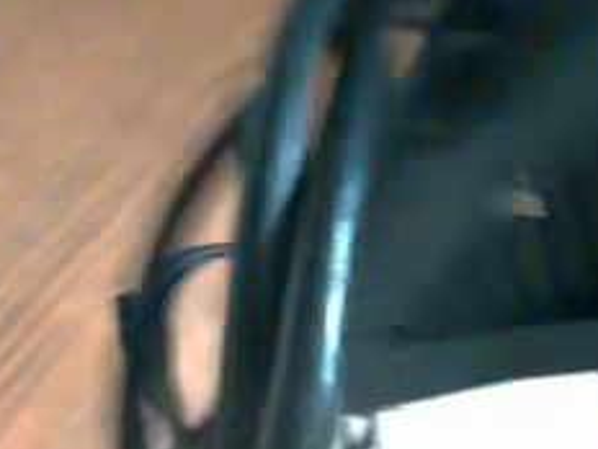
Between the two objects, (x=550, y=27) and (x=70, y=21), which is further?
(x=70, y=21)

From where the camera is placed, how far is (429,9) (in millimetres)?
100

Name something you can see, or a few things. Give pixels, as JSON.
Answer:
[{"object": "cables", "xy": [305, 218]}]

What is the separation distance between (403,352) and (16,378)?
0.331 m

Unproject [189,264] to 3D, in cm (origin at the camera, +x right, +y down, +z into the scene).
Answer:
(-5.9, 2.2, 45.1)

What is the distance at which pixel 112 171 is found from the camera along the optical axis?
465 millimetres

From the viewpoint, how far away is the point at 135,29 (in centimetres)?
51.8

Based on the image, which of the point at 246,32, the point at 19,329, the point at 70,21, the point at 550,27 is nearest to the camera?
the point at 550,27

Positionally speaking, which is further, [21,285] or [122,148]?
[122,148]

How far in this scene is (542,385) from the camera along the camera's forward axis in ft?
1.581

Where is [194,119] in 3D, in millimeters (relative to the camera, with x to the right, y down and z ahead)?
(-62, -61, 498)

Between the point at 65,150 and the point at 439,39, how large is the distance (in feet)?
1.293

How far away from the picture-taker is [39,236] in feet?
1.419

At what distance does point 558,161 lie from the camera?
9.6 cm

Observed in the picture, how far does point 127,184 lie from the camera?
464 millimetres

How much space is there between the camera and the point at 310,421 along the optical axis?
0.079 meters

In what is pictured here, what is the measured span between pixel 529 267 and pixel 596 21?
29 millimetres

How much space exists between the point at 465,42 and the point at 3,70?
0.429 m
